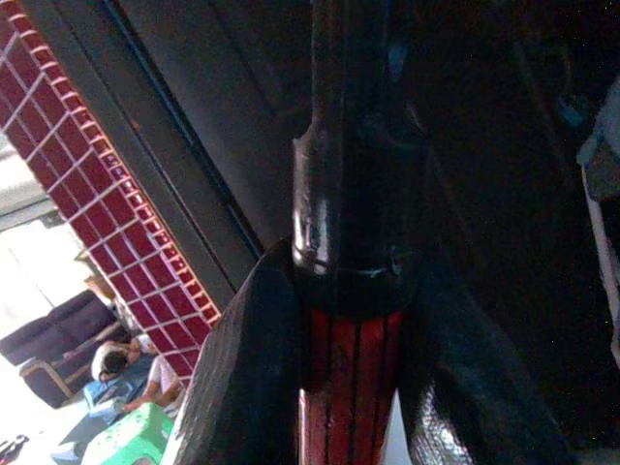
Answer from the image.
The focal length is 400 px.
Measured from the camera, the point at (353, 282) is 0.064 m away.
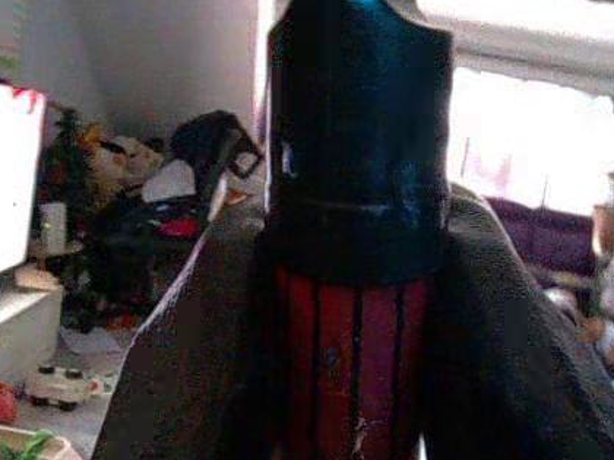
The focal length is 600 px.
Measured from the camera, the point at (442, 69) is 0.064 m away.
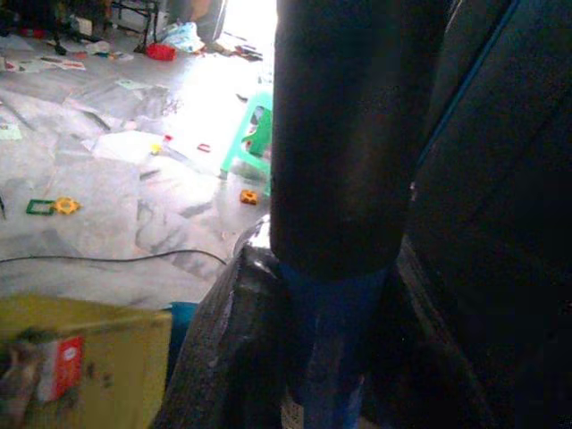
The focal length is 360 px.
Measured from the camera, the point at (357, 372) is 0.075 m away.
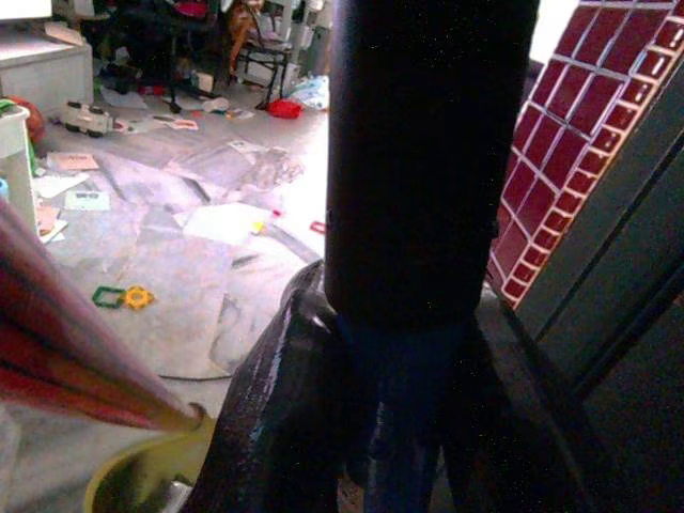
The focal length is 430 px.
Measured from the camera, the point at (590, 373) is 0.424 m away.
